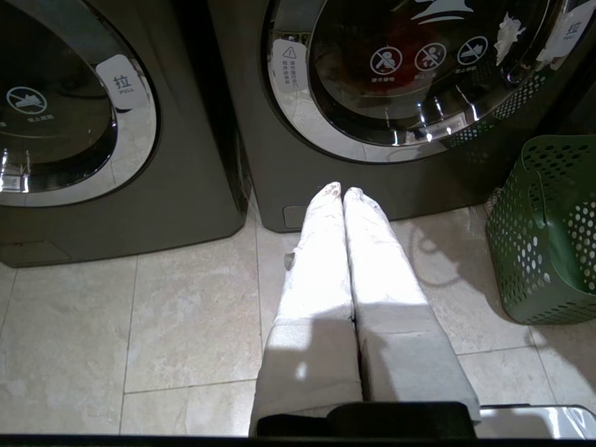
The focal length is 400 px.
Quick one: depth of point 226,234? Use m. 1.132
What's the camera's distance to the laundry basket at 590,230? Use m. 0.998
Find the distance between point 245,54 and the camera. Use m. 0.638
What's the distance to point 297,140 from the camera position? Use m. 0.814
How far does the camera sit from point 19,192? Use m. 0.805
So is point 38,322 further from the camera than 0.73 meters, would you say? (Y/N) Y.
From this vantage point, how far off is point 127,344? Use m. 1.021
Find the depth of point 16,375. Use m. 0.998
